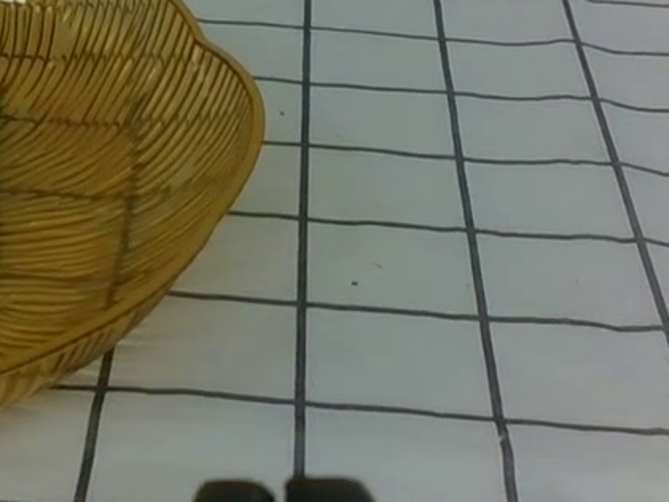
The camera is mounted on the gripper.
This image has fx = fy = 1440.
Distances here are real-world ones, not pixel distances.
**Give me the direct distance from pixel x=37, y=429 to pixel x=209, y=311.**
6.3 centimeters

**What is the Euclidean distance between pixel x=128, y=43 and the amber plate at pixel x=142, y=137?**
3.9 centimeters

**Could you estimate how far the amber plate at pixel x=142, y=137 is from the camera?**
42.7 centimeters

**depth from camera for pixel x=37, y=429**
33.6 centimeters

**What's the depth to pixel x=21, y=322?**
36.2 centimeters

